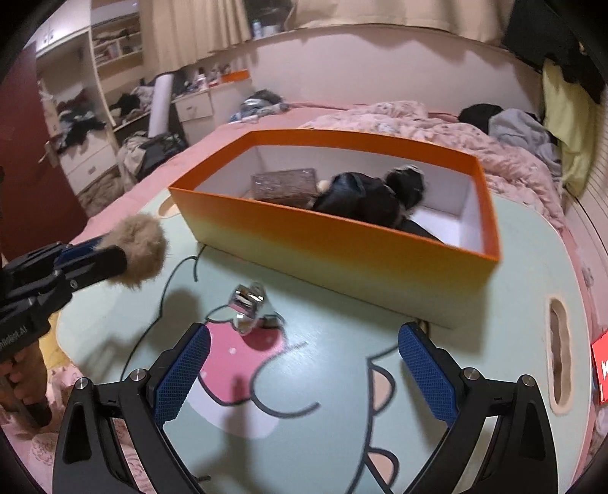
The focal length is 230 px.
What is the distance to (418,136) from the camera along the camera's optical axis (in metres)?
0.526

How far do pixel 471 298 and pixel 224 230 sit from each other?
0.571 feet

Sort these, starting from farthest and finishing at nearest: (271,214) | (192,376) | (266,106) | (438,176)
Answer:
1. (266,106)
2. (438,176)
3. (271,214)
4. (192,376)

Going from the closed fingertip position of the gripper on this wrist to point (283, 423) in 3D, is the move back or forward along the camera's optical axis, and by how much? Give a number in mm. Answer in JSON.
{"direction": "back", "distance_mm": 22}

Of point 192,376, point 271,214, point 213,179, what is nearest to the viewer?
point 192,376

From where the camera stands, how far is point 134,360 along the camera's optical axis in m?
0.140

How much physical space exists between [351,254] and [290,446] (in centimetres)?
11.3

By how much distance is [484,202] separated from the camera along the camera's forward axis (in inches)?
4.54

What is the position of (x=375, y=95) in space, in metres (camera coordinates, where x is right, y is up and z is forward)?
(0.421, 0.960, 1.090)

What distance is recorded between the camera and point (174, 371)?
7.1 cm

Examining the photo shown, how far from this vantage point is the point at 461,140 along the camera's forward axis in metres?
0.687

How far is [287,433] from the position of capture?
103mm

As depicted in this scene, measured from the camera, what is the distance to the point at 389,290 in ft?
0.438

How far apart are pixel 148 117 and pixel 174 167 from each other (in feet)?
4.013

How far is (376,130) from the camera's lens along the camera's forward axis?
1.760 feet

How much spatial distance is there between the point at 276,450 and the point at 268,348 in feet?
0.217

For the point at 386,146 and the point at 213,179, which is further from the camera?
the point at 213,179

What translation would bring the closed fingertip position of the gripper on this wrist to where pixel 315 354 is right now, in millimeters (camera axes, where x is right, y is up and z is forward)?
(6, -22, 6)

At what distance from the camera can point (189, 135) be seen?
1394 millimetres

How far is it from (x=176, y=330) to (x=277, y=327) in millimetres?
83

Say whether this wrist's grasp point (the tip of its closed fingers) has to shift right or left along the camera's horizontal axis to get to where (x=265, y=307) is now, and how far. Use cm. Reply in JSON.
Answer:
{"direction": "left", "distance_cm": 2.6}

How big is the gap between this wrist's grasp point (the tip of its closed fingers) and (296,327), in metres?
0.023

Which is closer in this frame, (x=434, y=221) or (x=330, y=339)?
(x=330, y=339)

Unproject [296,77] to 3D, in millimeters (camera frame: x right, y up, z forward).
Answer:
(-50, 1190, 1197)

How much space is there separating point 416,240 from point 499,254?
43 millimetres

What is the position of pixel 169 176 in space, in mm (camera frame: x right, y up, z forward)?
(-568, 345, 825)

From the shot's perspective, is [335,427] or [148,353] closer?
[335,427]
